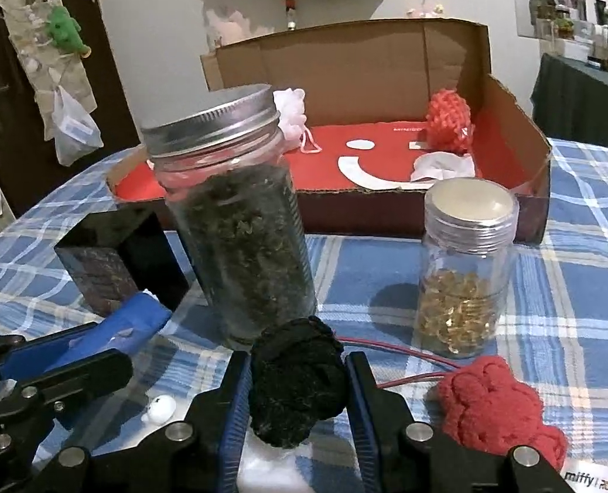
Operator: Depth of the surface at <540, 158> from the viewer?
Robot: 19.8cm or so.
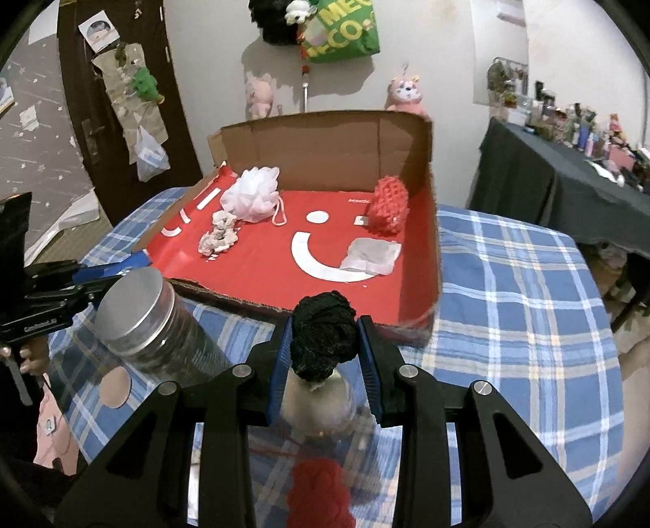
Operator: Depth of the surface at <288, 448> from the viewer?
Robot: 14.8cm or so.
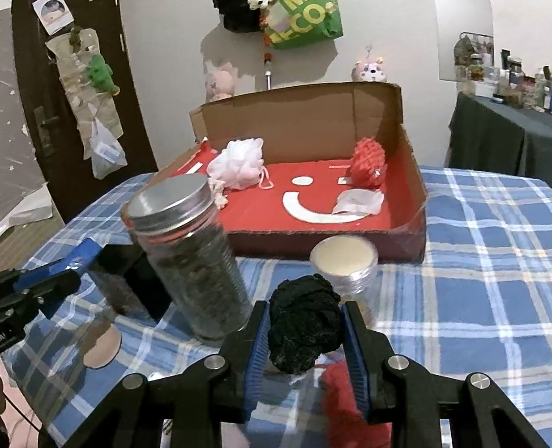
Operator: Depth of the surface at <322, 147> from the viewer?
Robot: 46.6cm or so.
